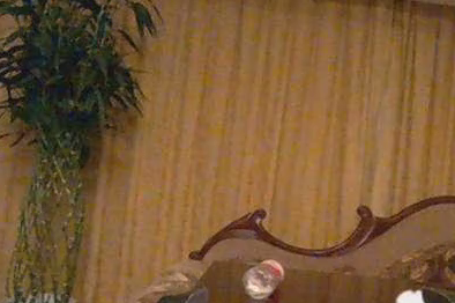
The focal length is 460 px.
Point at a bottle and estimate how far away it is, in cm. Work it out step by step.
Pixel: (261, 279)
Opposite edges: (246, 294), (281, 265)
Size in pixels = √((281 − 246)² + (294 − 265)²) = 45 px
Actual size ≈ 9.4 cm
Depth = focal length × actual size ÷ size in pixels = 460 × 9.4 ÷ 45 = 96.1 cm
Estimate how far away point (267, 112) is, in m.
2.922
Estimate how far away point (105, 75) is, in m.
2.042
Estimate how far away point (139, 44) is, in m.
2.848
